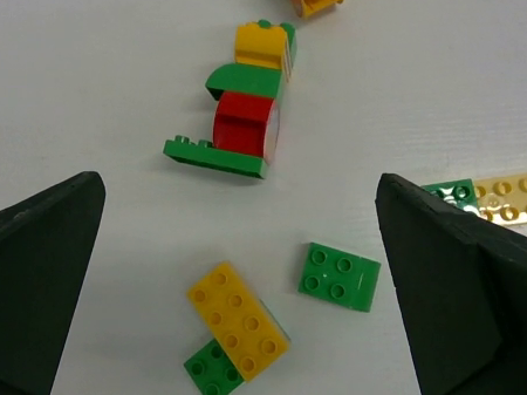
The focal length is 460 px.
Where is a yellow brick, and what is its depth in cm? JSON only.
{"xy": [238, 319], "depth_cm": 27.4}
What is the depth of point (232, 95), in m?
0.280
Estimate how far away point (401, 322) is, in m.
0.288
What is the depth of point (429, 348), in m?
0.105
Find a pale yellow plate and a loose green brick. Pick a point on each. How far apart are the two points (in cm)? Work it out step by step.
Pale yellow plate: at (525, 196), depth ≈ 28.8 cm
Loose green brick: at (340, 276), depth ≈ 28.1 cm
Offset in the image plane ≈ 12.8 cm
Depth offset = 28.8 − 28.1 = 0.7 cm
Distance = √(offset in the image plane² + depth offset²) = √(12.8² + 0.7²) = 12.8 cm
